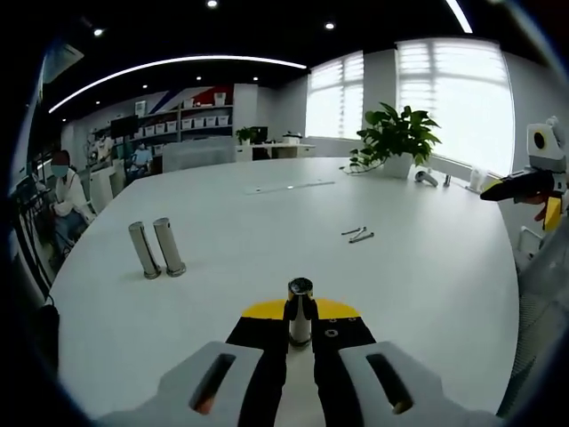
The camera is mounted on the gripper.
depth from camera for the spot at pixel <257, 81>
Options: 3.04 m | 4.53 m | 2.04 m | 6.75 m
4.53 m

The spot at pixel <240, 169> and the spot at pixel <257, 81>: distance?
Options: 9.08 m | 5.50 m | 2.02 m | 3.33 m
5.50 m

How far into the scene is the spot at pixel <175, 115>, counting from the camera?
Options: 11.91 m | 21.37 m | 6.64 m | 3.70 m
3.70 m

